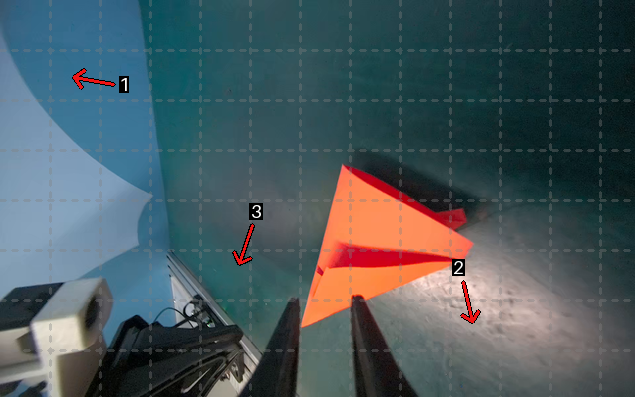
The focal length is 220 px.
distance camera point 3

About 35.4 cm

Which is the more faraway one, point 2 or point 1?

Point 1

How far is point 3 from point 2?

About 31.1 cm

